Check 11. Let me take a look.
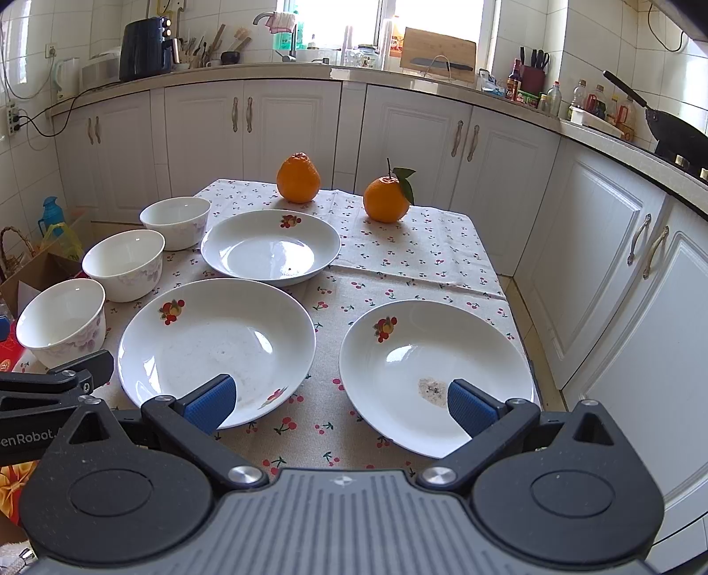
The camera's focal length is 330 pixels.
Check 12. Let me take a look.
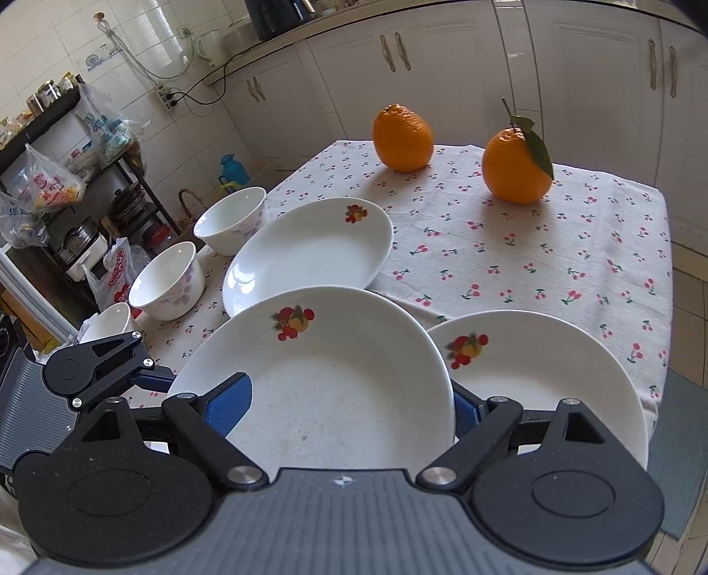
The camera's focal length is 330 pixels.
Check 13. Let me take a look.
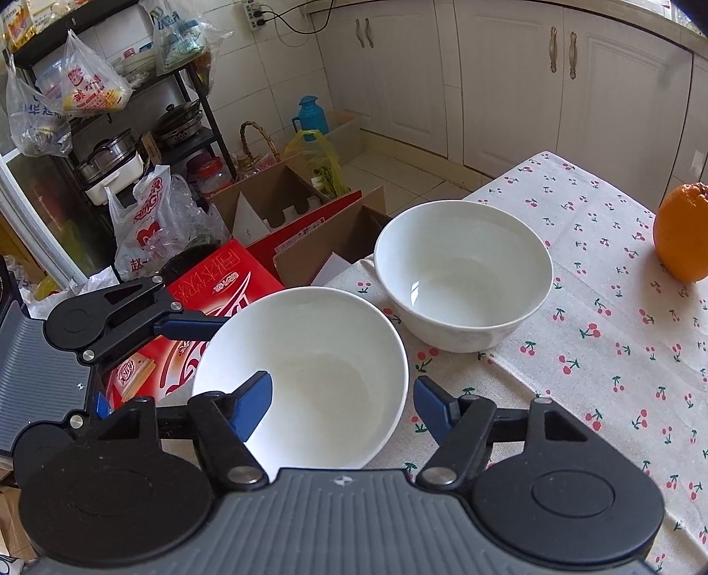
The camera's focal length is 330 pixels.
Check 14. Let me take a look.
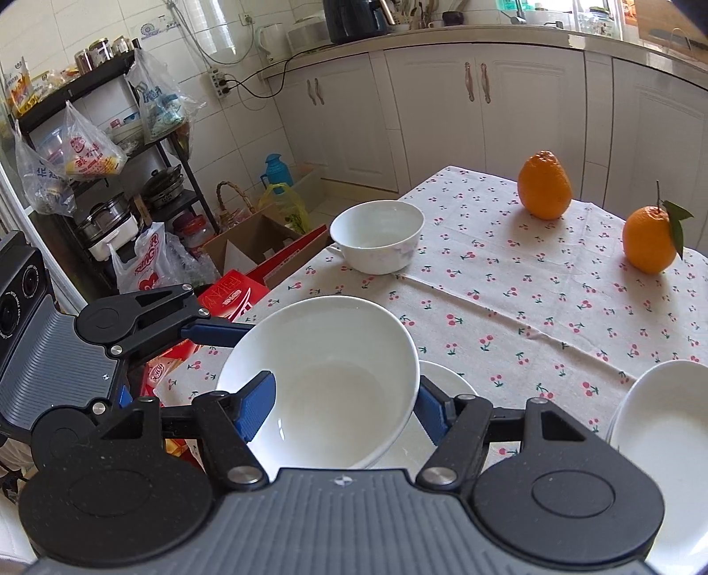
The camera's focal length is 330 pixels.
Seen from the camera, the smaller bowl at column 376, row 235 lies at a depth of 0.416 m.
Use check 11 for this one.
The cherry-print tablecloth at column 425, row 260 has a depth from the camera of 0.488 m.
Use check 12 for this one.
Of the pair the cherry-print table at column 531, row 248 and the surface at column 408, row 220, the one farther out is the surface at column 408, row 220.
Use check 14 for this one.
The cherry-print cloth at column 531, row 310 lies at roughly 0.297 m from the camera.
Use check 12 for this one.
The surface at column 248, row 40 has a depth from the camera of 1.224 m.
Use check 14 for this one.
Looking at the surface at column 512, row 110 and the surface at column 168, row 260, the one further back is the surface at column 168, row 260.
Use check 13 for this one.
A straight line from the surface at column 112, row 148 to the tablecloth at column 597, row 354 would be 1.307 m long.
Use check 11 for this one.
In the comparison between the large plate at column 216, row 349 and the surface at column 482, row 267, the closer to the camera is the large plate at column 216, row 349.
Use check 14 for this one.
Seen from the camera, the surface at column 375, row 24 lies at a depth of 0.986 m.
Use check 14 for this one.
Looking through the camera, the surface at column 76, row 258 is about 1.047 m away.
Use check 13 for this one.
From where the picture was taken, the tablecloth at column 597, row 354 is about 0.178 m away.
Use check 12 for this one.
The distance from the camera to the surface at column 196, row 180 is 1.697 m.
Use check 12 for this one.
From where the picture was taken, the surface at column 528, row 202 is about 0.300 m away.
